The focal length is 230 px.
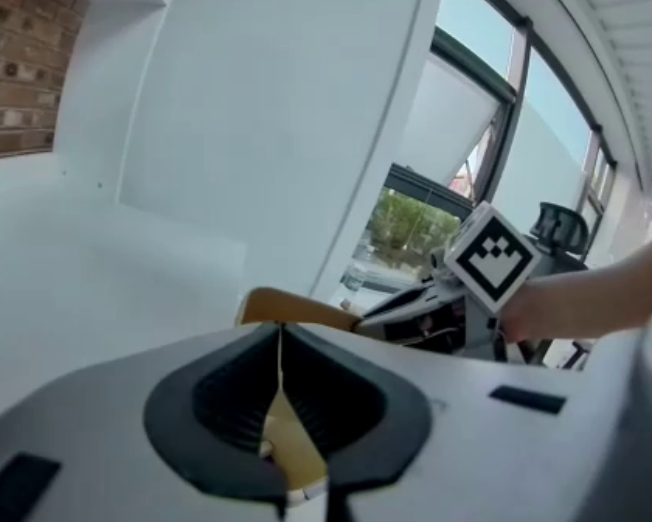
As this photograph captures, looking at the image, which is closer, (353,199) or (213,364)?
(213,364)

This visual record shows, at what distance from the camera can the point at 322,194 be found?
2.896 ft

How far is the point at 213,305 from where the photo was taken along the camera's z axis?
0.351m

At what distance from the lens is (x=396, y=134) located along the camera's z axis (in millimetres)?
835

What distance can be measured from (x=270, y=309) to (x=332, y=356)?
0.547 ft

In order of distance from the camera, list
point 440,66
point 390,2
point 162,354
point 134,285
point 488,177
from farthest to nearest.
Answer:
1. point 488,177
2. point 440,66
3. point 390,2
4. point 134,285
5. point 162,354

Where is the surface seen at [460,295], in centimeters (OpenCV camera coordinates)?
(11.9, 3.4, 20.5)

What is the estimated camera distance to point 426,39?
2.223 feet

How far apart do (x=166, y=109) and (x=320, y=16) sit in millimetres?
674

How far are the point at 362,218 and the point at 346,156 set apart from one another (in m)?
0.260

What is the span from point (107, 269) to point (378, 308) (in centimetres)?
40.0

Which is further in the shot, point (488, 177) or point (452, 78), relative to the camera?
point (488, 177)

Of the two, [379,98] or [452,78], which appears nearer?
[379,98]

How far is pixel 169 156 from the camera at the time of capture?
26.30 inches

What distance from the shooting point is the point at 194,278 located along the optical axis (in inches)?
14.83

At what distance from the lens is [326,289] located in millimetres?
1077

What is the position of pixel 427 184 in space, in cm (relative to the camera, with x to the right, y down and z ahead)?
(57.2, -39.9, 122.9)

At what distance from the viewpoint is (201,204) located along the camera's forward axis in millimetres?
781

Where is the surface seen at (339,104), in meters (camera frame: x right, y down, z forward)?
(0.069, -0.562, 0.741)

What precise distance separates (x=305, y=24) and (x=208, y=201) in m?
0.765

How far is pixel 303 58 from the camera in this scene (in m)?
0.630

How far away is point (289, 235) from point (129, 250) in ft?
2.073

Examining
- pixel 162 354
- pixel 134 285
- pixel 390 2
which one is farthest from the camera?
pixel 390 2
